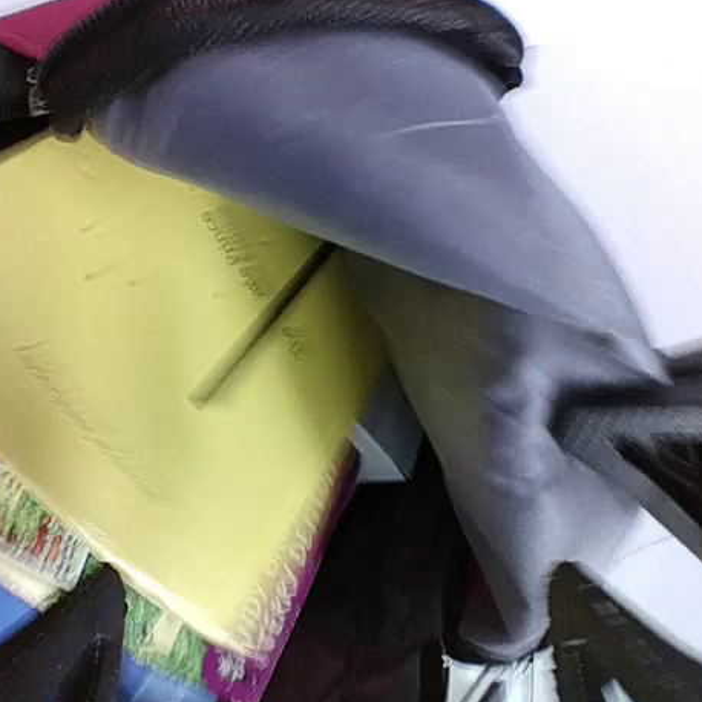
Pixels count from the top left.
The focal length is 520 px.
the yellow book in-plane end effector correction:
Left by 0.075 m, then up by 0.042 m
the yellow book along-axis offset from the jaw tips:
0.056 m
